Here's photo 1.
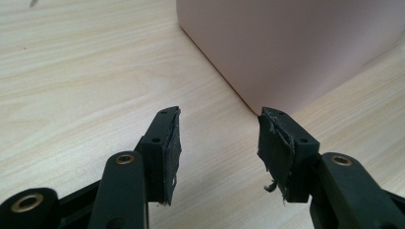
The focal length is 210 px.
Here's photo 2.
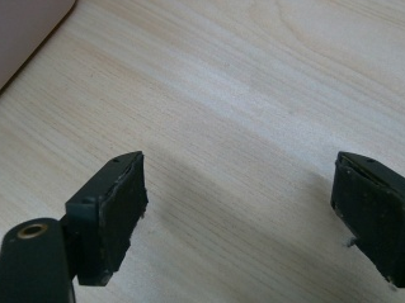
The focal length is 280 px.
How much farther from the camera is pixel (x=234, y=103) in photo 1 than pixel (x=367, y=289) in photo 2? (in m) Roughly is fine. 0.07 m.
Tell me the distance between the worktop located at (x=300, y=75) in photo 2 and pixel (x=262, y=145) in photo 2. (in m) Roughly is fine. 0.04 m.
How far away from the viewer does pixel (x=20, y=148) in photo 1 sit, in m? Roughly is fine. 0.14 m.
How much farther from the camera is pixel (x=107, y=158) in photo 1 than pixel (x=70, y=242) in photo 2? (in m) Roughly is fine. 0.07 m.
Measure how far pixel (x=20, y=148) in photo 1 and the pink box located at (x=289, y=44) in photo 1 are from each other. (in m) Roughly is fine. 0.17 m.
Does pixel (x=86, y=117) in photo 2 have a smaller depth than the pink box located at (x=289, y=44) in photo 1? No.
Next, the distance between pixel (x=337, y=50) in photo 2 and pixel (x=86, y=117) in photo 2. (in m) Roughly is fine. 0.12 m.
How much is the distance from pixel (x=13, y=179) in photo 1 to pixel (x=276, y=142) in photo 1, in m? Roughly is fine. 0.15 m.
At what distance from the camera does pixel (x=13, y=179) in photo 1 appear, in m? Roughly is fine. 0.13 m.
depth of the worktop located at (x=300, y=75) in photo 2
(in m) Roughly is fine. 0.12 m.
